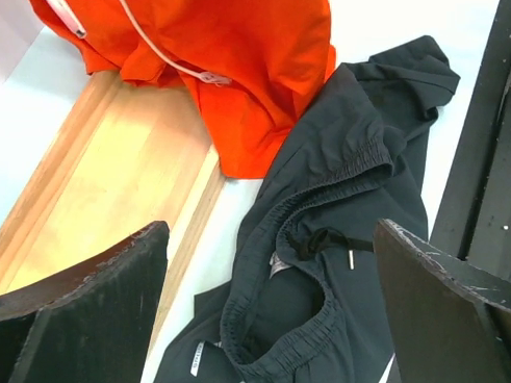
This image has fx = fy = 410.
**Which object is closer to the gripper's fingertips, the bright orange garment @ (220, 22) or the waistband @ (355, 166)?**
waistband

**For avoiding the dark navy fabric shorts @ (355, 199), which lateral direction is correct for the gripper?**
left

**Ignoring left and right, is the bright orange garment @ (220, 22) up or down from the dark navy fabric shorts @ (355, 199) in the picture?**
up

